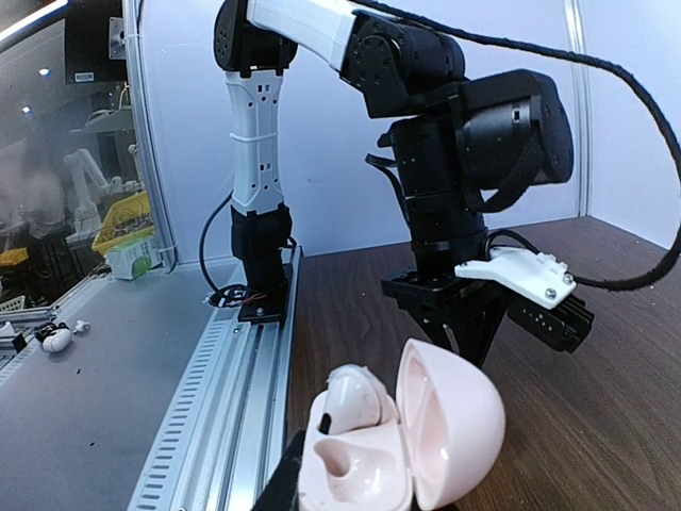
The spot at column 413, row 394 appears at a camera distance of 79 mm.
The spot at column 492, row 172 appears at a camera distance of 194 mm.
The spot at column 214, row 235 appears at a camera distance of 743 mm.
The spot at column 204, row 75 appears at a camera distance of 637 mm.
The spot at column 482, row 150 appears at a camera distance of 191 mm.
